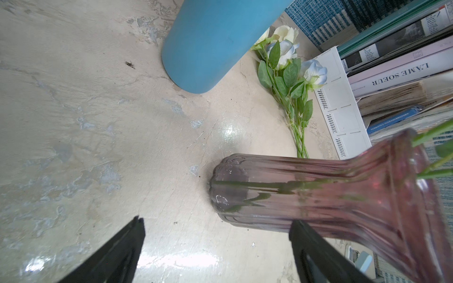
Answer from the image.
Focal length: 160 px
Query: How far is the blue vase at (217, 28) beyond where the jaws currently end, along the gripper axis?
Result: ~0.122 metres
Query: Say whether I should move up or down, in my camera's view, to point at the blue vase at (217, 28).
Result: up
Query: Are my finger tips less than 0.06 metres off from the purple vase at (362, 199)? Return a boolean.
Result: false
